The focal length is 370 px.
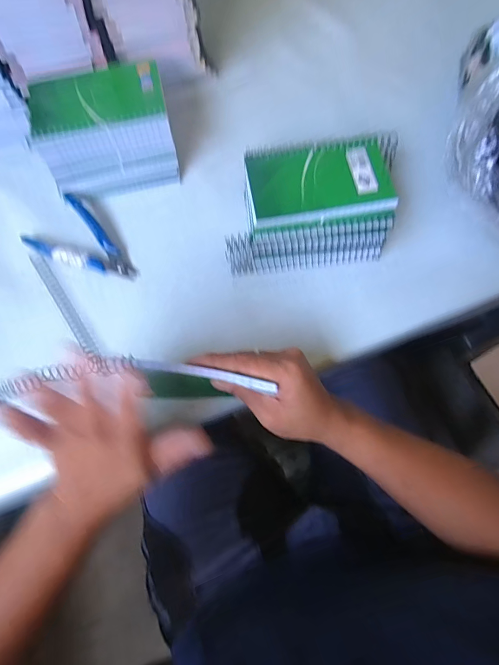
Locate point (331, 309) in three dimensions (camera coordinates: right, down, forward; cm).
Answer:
(8.2, -2.4, 37.3)

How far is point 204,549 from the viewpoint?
41.3cm

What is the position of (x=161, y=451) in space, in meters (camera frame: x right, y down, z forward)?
(-0.062, 0.084, 0.261)

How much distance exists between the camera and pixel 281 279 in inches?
15.00

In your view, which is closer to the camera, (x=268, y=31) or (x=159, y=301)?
(x=159, y=301)

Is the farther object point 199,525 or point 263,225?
point 199,525

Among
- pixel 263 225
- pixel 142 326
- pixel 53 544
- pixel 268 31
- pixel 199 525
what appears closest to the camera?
pixel 53 544

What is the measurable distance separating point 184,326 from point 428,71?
421 mm

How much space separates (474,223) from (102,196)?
395mm

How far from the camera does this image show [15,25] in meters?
0.34

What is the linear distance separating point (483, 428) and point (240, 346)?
2.378 ft

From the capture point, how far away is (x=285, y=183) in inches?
13.66

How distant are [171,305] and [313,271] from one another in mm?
149

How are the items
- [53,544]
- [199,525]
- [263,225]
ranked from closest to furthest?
[53,544] < [263,225] < [199,525]

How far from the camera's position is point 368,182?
0.34 meters

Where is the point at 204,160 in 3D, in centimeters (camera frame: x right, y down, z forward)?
(-5.2, -20.0, 43.1)

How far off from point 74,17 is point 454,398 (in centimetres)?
94.1

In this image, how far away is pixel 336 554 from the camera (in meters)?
0.36

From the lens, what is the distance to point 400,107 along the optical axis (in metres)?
0.43

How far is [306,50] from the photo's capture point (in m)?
0.48

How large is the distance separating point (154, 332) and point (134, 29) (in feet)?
1.01

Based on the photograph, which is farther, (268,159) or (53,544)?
(268,159)

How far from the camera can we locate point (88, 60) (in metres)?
0.38
